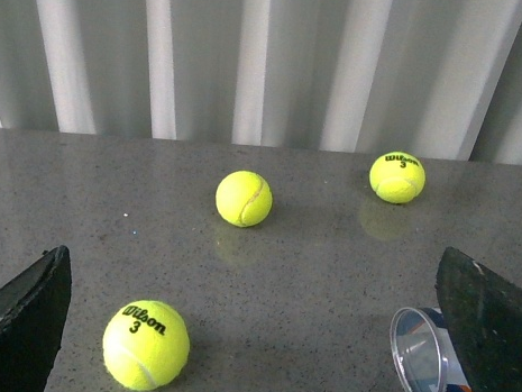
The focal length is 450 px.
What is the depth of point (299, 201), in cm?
59.7
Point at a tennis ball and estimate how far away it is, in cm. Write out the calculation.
Position in the image: (145, 344)
Opposite edges: (146, 300), (146, 391)
Size in the image = 391 − 300 = 91 px
True size ≈ 6.6 cm
Depth = focal length × true size / size in the image = 450 × 6.6 / 91 = 32.6 cm
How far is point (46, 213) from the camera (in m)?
0.546
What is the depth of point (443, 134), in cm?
70.1
